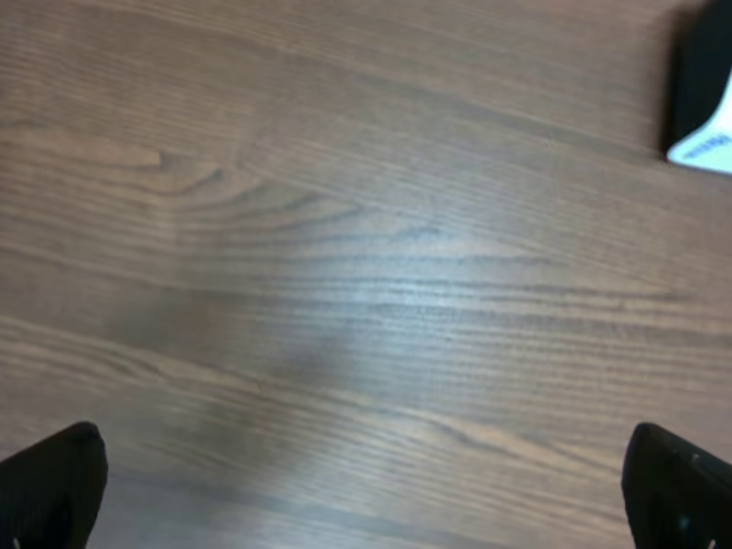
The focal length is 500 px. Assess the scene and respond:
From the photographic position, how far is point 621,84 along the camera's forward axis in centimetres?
36.1

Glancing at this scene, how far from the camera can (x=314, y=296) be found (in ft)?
1.05

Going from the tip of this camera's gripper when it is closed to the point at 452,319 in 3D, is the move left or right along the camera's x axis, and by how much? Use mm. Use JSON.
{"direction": "right", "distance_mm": 60}

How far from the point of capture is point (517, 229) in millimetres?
342

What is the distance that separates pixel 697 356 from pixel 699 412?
40mm

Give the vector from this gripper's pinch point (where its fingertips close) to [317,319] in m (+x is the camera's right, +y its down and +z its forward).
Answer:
(-0.028, -0.005, 0.224)

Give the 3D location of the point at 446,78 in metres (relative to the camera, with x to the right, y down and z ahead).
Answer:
(0.055, -0.135, 0.343)

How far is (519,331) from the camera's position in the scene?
0.34 meters

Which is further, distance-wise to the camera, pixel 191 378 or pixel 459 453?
pixel 459 453

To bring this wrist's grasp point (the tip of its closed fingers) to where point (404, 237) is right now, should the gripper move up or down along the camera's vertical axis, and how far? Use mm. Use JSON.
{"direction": "up", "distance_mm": 59}

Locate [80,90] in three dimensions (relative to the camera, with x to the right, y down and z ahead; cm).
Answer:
(-18.2, -11.7, 30.9)

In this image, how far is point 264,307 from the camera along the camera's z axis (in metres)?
0.32

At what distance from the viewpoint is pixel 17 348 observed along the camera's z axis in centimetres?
29.3

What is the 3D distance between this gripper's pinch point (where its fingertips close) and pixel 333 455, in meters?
0.23

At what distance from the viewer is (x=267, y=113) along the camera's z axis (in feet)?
1.06

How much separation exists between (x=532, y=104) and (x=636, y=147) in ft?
0.27

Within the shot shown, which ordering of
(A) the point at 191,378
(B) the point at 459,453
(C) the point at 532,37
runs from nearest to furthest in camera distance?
(A) the point at 191,378, (B) the point at 459,453, (C) the point at 532,37

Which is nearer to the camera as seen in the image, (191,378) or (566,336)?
(191,378)

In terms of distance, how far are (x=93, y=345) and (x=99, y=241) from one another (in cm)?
6.4

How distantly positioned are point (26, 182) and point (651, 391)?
17.14 inches

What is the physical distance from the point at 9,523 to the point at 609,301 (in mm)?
356

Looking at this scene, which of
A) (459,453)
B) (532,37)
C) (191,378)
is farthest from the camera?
(532,37)

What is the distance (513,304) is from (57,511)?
29.9cm

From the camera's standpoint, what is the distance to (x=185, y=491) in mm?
301

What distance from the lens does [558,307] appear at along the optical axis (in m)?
0.34

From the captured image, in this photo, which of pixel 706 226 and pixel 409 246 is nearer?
pixel 409 246

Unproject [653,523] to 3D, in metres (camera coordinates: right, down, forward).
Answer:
(0.048, 0.041, 0.082)
